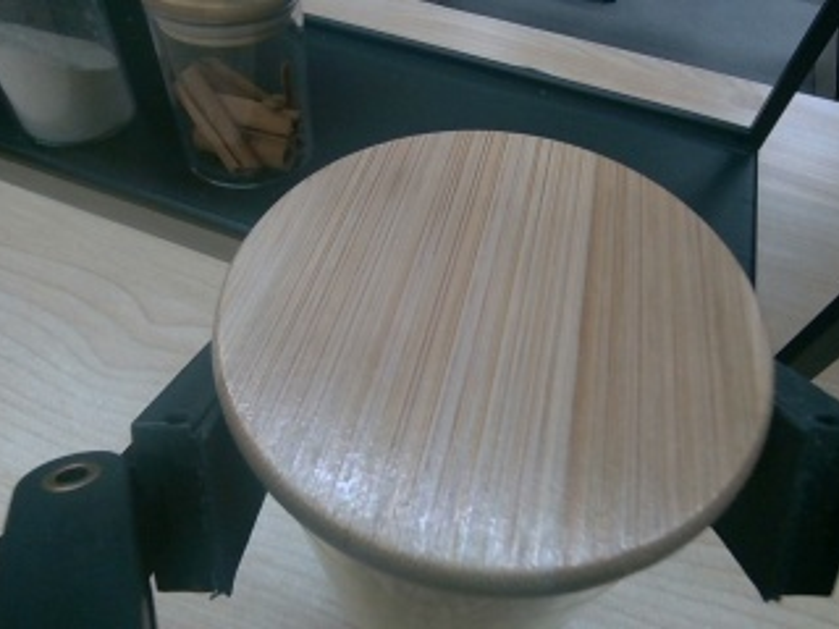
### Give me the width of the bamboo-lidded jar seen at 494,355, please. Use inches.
2.7

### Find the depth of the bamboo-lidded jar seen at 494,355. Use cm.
6.9

